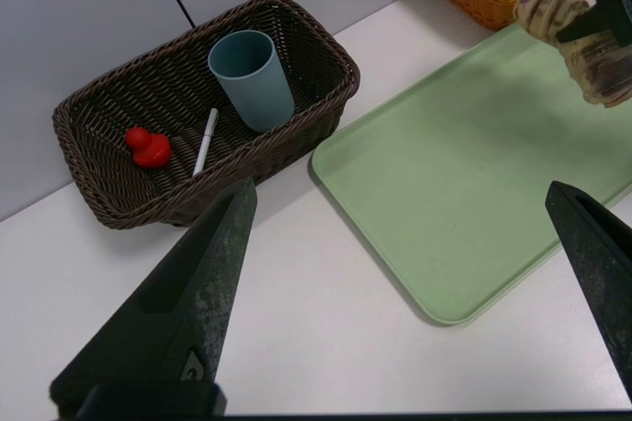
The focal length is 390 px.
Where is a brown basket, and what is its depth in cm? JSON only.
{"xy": [319, 115], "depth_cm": 39.9}
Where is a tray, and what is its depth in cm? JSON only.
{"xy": [470, 185], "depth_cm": 44.7}
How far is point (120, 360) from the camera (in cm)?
6.4
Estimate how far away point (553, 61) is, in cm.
51.8
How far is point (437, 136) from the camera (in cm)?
48.4
